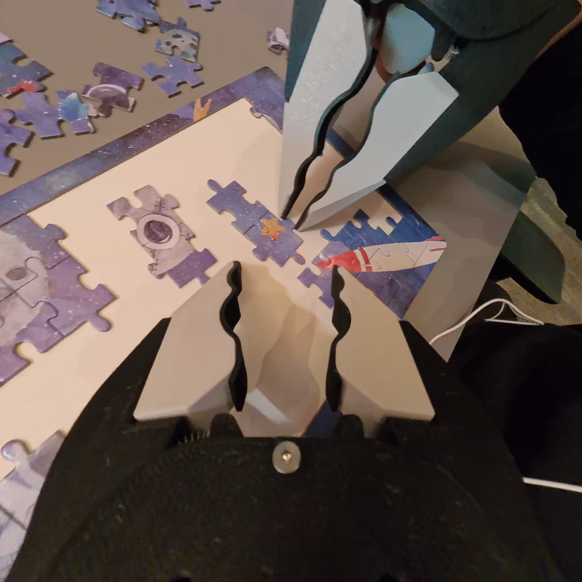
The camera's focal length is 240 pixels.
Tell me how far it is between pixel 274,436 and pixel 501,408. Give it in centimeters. 15.3 cm
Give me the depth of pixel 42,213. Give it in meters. 0.130 m
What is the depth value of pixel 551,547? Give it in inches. 4.5 in
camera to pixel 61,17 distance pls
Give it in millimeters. 163 mm
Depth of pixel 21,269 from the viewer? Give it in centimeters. 12.0 cm
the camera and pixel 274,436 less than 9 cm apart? no
